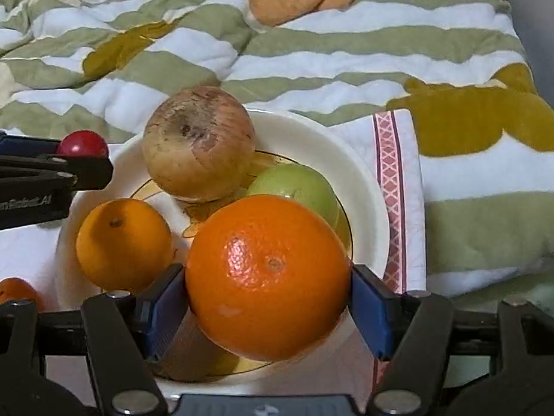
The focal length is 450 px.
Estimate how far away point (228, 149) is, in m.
0.26
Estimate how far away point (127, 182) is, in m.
0.31
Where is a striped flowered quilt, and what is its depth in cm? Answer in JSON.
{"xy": [333, 21], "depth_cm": 75.7}
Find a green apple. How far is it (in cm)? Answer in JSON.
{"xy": [293, 181], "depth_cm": 24.3}
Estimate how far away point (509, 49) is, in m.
0.62
